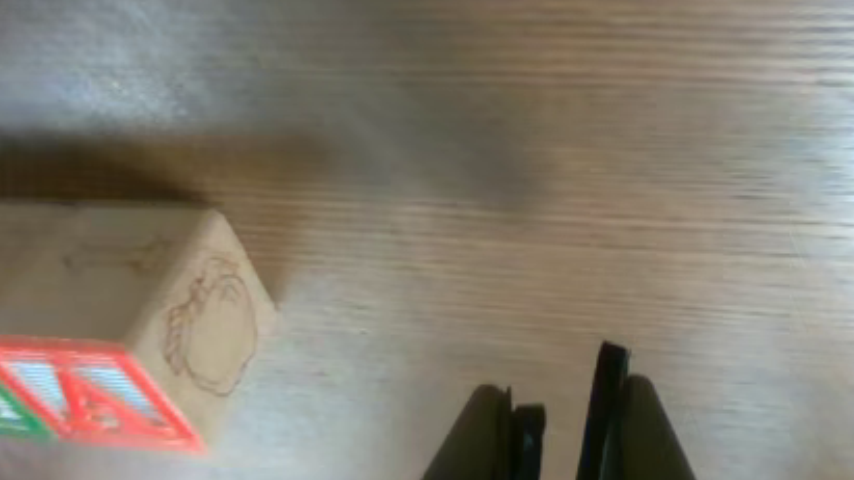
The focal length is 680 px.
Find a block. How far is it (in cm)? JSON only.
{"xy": [69, 318], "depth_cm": 10.2}
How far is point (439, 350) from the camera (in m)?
0.141
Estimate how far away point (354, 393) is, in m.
0.159
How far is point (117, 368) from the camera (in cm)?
10.2
